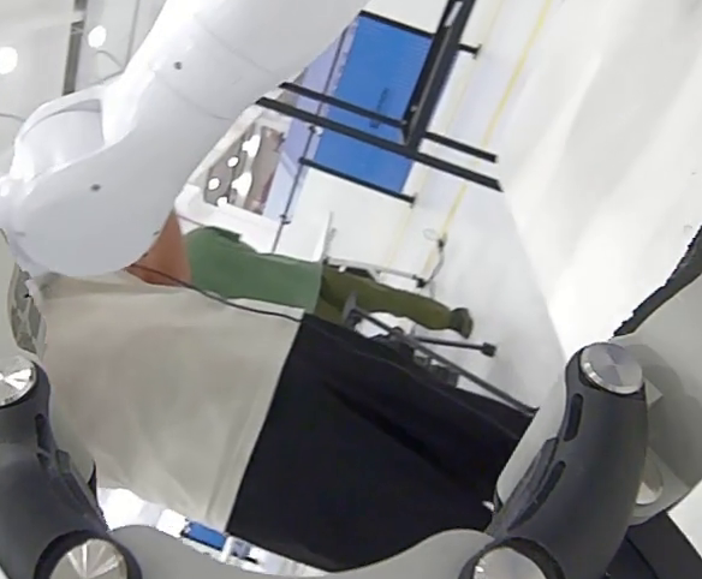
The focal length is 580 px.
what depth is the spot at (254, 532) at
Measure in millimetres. The camera is 743 mm from the spot at (254, 532).
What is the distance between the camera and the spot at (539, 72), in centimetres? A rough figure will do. 47 cm from the camera.
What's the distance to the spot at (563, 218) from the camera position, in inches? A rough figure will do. I'd estimate 13 in.
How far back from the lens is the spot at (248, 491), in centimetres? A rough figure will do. Close to 73 cm.
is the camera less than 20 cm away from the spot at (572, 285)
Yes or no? no
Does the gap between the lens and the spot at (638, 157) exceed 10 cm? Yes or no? yes
